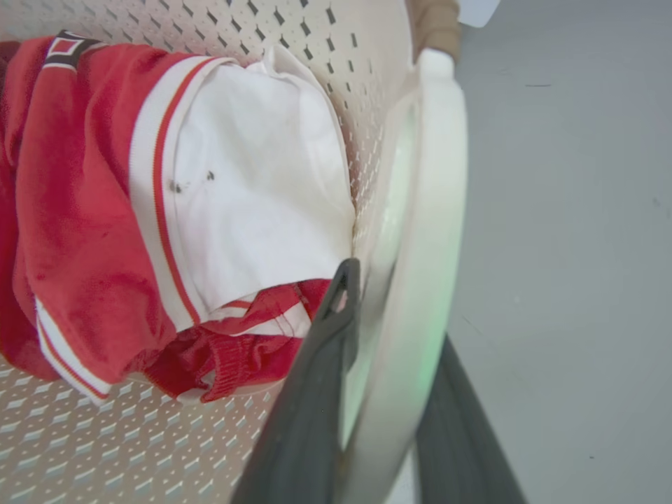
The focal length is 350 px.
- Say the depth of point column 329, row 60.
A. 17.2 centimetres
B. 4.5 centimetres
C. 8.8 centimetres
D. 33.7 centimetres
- A
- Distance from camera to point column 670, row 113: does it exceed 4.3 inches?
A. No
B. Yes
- B
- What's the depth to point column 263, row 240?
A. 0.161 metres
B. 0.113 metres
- A
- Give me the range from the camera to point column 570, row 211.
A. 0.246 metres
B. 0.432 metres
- A
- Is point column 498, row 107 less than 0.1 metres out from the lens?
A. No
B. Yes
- A
